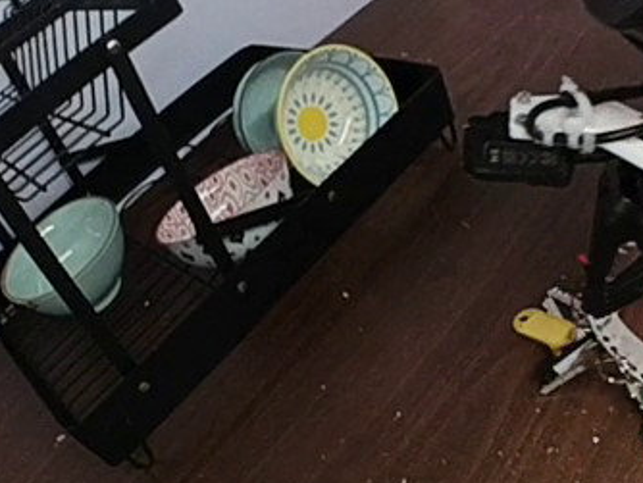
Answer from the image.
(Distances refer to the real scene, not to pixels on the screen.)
**Question:** How much is the distance from point (368, 170) to point (457, 283)?
**Answer:** 11.1 cm or so.

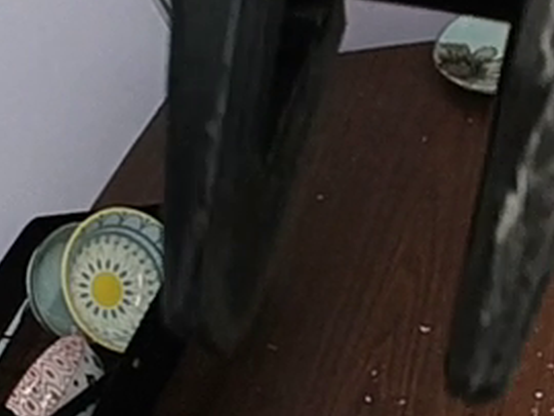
**Question:** How much is the distance from point (210, 412) to point (101, 19)?
**Answer:** 53.9 cm or so.

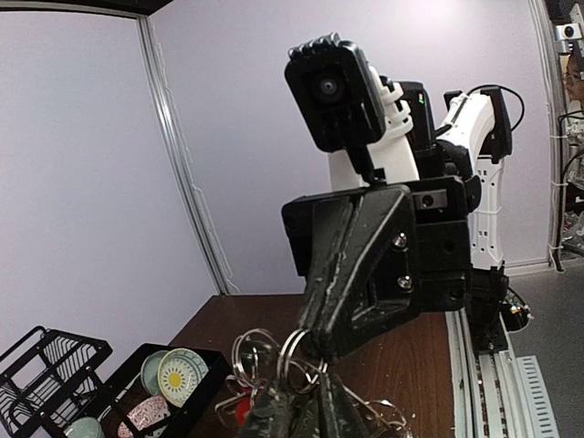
**Question:** How much is the distance from point (233, 334) to point (338, 69)?
**Answer:** 73.5 cm or so.

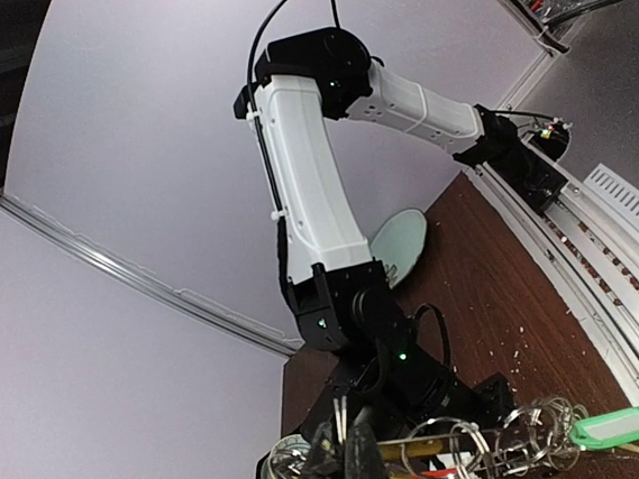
**Question:** How much is the distance from point (359, 374) to point (154, 14)?
**Answer:** 70.7 cm or so.

